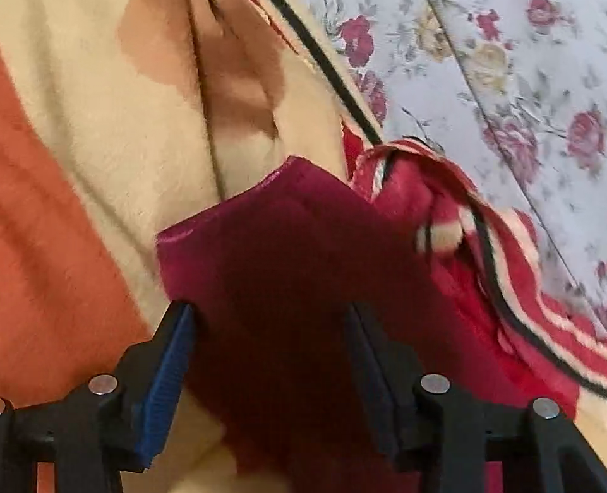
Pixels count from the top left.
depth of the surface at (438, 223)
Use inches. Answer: Looks like 6.6 inches.
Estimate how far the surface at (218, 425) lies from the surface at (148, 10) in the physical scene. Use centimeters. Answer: That's roughly 15.1 centimeters.
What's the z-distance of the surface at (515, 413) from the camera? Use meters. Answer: 0.071 meters from the camera.
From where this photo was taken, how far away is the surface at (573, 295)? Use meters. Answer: It's 0.178 meters away.
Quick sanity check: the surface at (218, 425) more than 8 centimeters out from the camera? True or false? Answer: true
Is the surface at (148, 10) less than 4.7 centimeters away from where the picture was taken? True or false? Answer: false
